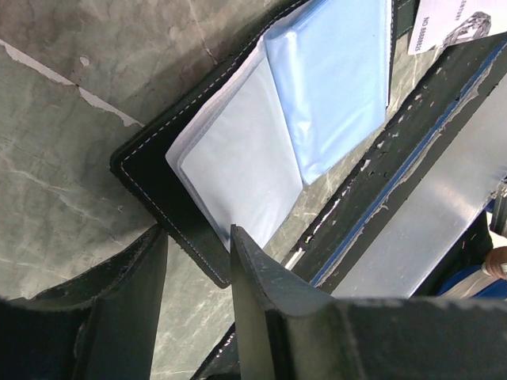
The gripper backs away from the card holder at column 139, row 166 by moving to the right.
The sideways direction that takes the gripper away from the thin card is left.
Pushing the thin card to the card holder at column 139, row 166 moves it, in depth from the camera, closer
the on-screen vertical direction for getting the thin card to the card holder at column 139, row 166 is down
